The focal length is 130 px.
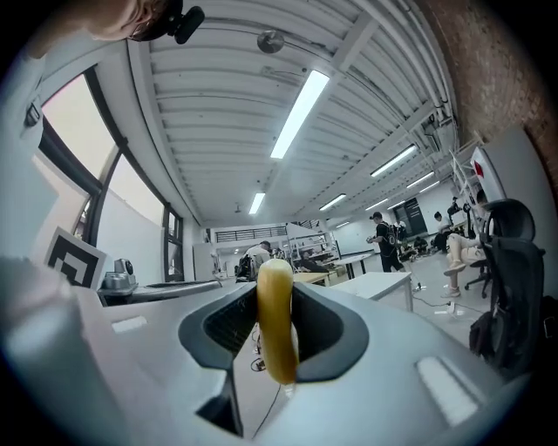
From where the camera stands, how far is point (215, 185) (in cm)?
240.2

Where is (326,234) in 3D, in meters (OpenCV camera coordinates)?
(1.821, 0.563, 4.791)

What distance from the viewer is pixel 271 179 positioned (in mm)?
2426

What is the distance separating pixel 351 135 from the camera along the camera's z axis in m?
1.747

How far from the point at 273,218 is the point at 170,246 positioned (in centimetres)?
316.0

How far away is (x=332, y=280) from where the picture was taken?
3.635m

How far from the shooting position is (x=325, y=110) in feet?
4.305

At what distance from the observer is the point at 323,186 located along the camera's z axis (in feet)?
11.080

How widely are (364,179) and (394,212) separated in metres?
2.801

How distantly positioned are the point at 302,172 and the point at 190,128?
207.4 centimetres

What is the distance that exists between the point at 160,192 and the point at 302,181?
2855 millimetres

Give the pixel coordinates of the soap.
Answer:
[276, 322]

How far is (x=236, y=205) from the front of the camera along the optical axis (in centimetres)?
339.9

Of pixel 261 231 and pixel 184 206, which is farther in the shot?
pixel 261 231

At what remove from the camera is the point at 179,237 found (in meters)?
2.657

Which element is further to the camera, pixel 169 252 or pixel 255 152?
pixel 169 252

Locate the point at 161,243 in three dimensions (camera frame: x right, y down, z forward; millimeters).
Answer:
(-1977, 401, 1791)

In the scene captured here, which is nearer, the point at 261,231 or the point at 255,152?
the point at 255,152
